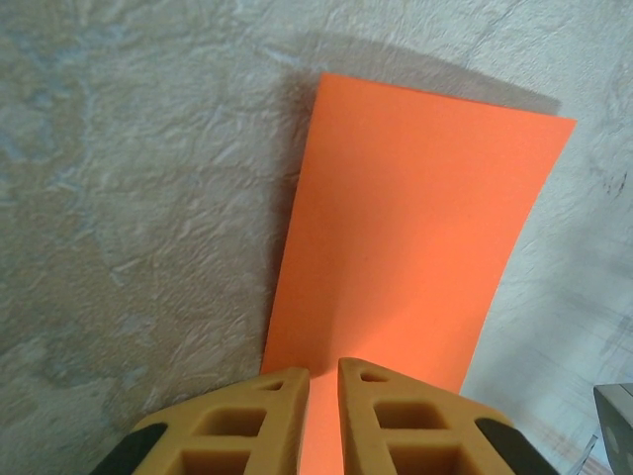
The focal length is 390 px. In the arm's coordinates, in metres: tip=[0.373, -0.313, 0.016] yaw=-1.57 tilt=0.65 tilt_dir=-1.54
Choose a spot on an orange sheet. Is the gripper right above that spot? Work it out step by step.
Orange sheet: pixel (415, 248)
Spot straight below the gripper: (314, 374)
Error right in the picture: about 0.032 m
Error up in the picture: about 0.026 m
Picture right, in the arm's axes = (cos(yaw), sin(yaw)) = (cos(-1.57), sin(-1.57)) = (0.001, -1.000)
Picture up, in the arm's axes = (-sin(yaw), cos(yaw)) = (1.000, 0.001)
Move = error right * picture right + error up * picture up = 0.032 * (0.001, -1.000) + 0.026 * (1.000, 0.001) = (0.026, -0.032) m
New position = tip + move = (0.373, -0.313) + (0.026, -0.032) = (0.399, -0.345) m
Distance to move = sqrt(0.026^2 + (-0.032)^2) = 0.041 m
Lined up (within 0.02 m)? 0.041 >= 0.02, so no
